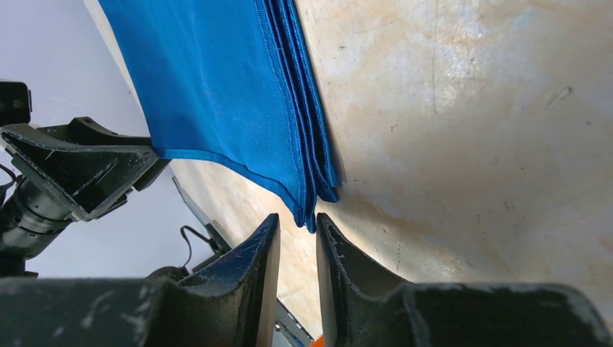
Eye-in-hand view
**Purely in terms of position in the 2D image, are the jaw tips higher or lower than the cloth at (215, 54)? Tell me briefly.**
The jaw tips are lower in the 2D image.

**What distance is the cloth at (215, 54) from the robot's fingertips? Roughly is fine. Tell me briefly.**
About 98 millimeters straight-line.

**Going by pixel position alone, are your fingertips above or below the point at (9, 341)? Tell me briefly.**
The fingertips appear above the point at (9, 341) in the picture.

